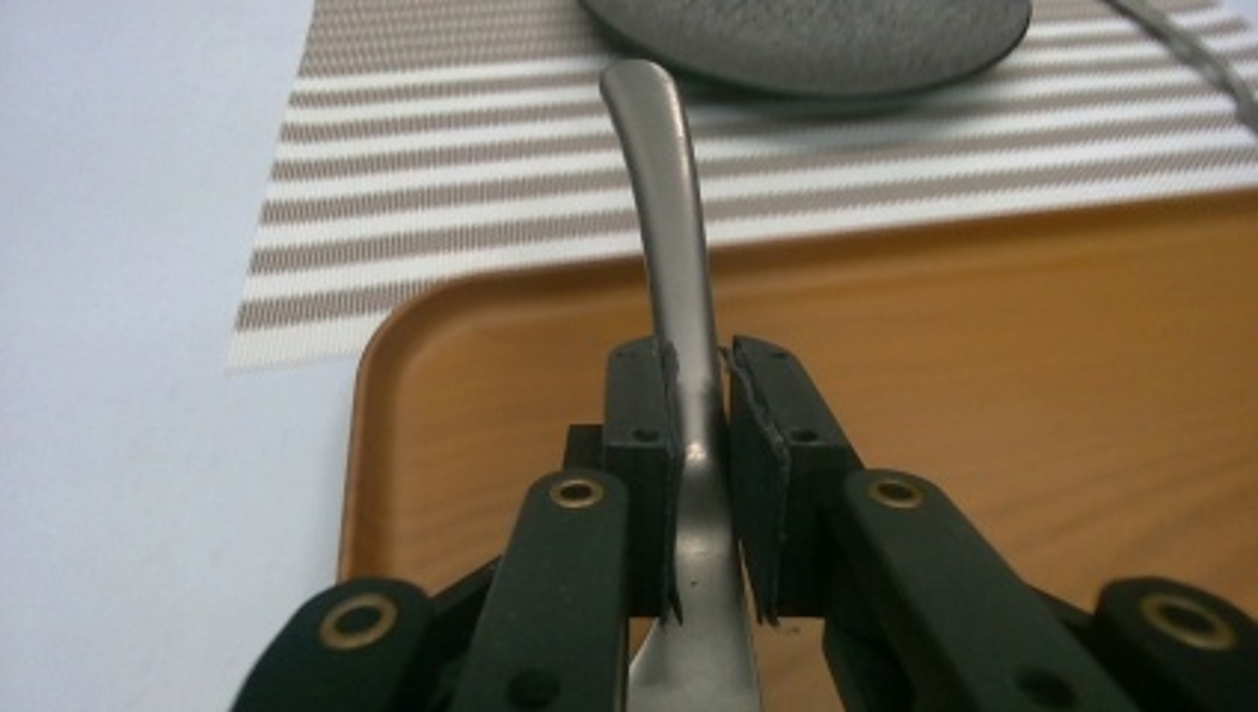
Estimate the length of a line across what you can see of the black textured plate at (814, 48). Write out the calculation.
Real span ~ 14.9 cm
Edges: (639, 48), (1010, 48)
Span in the image = 1010 - 639 = 371 px
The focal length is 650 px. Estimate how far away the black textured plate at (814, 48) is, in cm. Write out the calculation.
Distance = focal length * real span / span in the image = 650 * 14.9 / 371 = 26.1 cm
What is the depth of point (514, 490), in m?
0.159
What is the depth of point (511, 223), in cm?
21.9
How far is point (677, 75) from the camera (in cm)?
27.4
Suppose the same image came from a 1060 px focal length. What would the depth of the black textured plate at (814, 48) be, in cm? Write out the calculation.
Distance = focal length * real span / span in the image = 1060 * 14.9 / 371 = 42.6 cm
